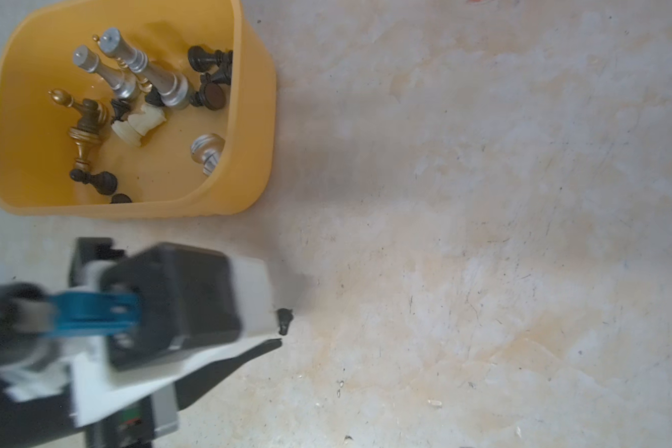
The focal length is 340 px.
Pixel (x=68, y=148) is 2.0 centimetres above the table.
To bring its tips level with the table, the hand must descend 14.9 centimetres.
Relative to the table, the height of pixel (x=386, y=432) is 0.0 centimetres.
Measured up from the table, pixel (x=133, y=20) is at 4.4 centimetres.
